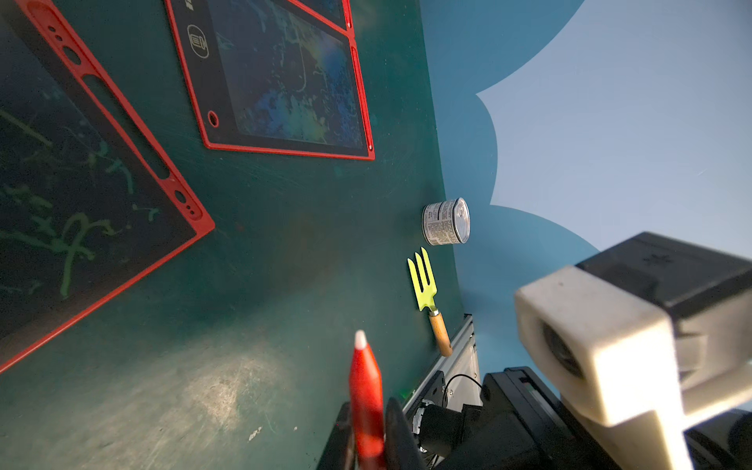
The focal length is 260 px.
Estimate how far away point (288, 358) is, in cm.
24.6
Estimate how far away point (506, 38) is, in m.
0.475
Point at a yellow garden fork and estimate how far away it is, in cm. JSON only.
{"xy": [425, 284], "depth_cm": 45.6}
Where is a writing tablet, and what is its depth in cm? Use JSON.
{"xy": [60, 183], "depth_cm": 14.1}
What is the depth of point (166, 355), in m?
0.174
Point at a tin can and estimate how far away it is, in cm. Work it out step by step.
Pixel: (446, 221)
Edge pixels: (421, 224), (469, 220)
Apparent span = √((469 − 421)² + (224 − 220)²) = 48 px
True span ≈ 8.7 cm
Distance = focal length × true span ÷ apparent span = 260 × 8.7 ÷ 48 = 47.1 cm
